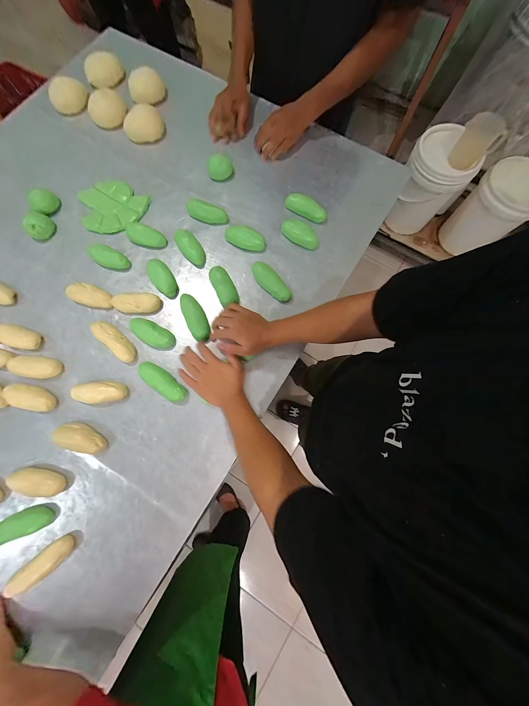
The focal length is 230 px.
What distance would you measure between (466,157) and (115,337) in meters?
1.510

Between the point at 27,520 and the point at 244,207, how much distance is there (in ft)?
2.673

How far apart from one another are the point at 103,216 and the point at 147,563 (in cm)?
79.3

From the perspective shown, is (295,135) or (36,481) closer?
(36,481)

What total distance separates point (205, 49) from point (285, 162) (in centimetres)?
165.9

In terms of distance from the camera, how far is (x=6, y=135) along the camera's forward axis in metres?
0.642

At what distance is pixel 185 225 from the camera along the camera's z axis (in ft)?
1.921

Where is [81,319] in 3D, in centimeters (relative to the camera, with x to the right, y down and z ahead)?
(-43.0, -7.9, 54.4)

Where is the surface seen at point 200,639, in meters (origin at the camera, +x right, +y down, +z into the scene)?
(-0.148, 0.658, 0.533)

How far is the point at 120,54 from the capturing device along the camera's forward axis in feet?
2.358

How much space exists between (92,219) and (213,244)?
12.69 inches

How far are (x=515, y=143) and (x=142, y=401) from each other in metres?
1.804

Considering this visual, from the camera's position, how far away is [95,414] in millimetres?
498

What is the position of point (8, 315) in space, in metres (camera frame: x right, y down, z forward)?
(-0.600, -0.087, 0.544)

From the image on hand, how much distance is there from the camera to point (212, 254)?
57.5 centimetres

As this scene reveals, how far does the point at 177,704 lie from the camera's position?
43.2cm

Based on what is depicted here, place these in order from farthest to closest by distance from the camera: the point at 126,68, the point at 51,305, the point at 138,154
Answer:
1. the point at 126,68
2. the point at 138,154
3. the point at 51,305

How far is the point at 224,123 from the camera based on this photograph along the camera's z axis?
0.629 m

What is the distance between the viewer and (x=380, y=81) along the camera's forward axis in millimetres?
1467

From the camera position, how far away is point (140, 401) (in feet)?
1.657

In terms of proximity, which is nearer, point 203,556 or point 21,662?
point 21,662

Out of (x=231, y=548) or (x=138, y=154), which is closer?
(x=138, y=154)

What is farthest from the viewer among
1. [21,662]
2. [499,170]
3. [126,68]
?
[499,170]
